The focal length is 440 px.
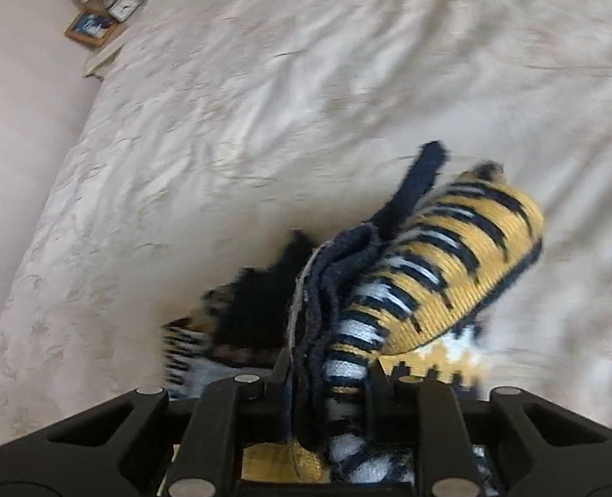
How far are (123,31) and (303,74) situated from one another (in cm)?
133.3

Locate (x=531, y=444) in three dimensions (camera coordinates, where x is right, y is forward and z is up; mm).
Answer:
(38, 64, -33)

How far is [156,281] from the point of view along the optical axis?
0.462m

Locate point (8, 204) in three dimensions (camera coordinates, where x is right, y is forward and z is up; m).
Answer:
(-1.026, 1.291, 0.154)

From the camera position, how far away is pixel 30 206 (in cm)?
136.8

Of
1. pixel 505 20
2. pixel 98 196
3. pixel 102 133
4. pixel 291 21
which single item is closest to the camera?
pixel 505 20

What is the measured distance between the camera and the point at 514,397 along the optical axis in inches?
3.31

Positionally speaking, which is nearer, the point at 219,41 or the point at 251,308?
the point at 251,308

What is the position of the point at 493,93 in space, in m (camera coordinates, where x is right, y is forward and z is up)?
(0.146, 0.314, 0.123)

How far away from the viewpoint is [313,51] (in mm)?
491

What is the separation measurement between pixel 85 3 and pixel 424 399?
2015mm

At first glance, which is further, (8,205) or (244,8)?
(8,205)

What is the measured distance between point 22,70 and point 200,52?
3.854 ft

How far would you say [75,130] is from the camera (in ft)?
5.084

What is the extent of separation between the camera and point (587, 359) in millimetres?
208

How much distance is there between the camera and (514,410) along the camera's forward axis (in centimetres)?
7.8

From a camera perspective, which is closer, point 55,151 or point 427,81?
point 427,81

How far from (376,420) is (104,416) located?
2.31 inches

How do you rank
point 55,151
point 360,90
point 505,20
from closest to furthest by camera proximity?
point 505,20 < point 360,90 < point 55,151

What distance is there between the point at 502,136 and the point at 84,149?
76.2cm

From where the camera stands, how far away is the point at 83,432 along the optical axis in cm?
7.4

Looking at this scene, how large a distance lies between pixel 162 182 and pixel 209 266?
188 millimetres

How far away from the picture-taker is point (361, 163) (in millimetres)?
368
